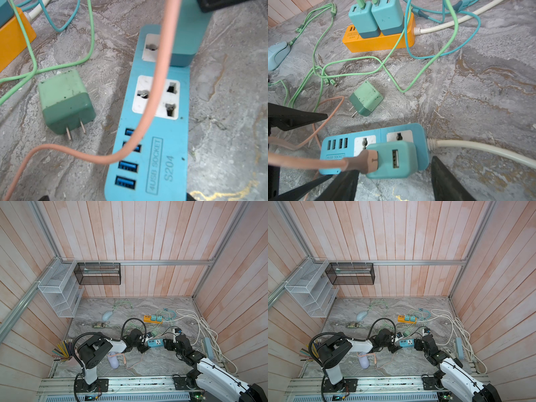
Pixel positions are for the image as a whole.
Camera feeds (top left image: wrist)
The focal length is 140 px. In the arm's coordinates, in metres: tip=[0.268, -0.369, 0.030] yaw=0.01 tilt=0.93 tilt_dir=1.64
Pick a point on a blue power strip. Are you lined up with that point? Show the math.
Blue power strip: pixel (153, 165)
Spot straight below the gripper: (116, 199)
Gap right in the image: about 0.025 m
Gap up in the image: about 0.018 m
Image right, in the arm's axes = (cos(yaw), sin(yaw)) = (cos(0.01), sin(0.01)) = (1.000, 0.010)
Image up, in the arm's axes = (-sin(yaw), cos(yaw)) = (-0.010, 1.000)
Move = gap right * image right + gap up * image up = 0.025 * (1.000, 0.010) + 0.018 * (-0.010, 1.000) = (0.025, 0.018) m
Goal = tip + move = (0.268, -0.369) + (0.025, 0.018) = (0.293, -0.351) m
Distance to move = sqrt(0.025^2 + 0.018^2) = 0.031 m
Lined up (within 0.02 m)? 0.031 >= 0.02, so no
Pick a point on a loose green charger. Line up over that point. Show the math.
Loose green charger: pixel (66, 102)
Spot straight below the gripper: (116, 199)
Gap right in the image: about -0.038 m
Gap up in the image: about 0.066 m
Image right, in the arm's axes = (cos(yaw), sin(yaw)) = (cos(0.01), sin(0.01)) = (1.000, 0.010)
Image up, in the arm's axes = (-sin(yaw), cos(yaw)) = (-0.010, 1.000)
Move = gap right * image right + gap up * image up = -0.038 * (1.000, 0.010) + 0.066 * (-0.010, 1.000) = (-0.039, 0.066) m
Goal = tip + move = (0.268, -0.369) + (-0.039, 0.066) = (0.229, -0.303) m
Distance to move = sqrt((-0.039)^2 + 0.066^2) = 0.077 m
Lined up before the move (within 0.02 m)? 0.077 >= 0.02, so no
